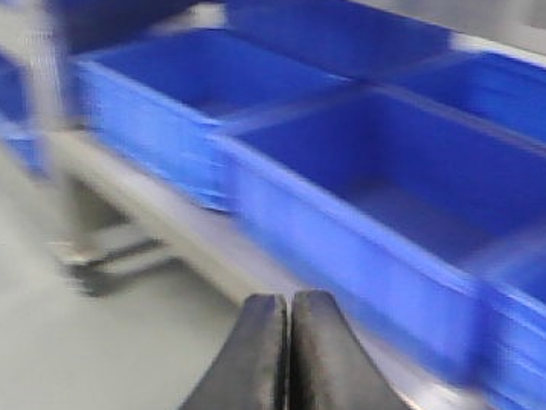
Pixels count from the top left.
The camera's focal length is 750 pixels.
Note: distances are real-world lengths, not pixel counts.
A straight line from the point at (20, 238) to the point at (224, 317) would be sixty-one centimetres long.
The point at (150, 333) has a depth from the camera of one hundred fifty-nine centimetres.
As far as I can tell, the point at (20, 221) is one hundred ninety-six centimetres from the camera.
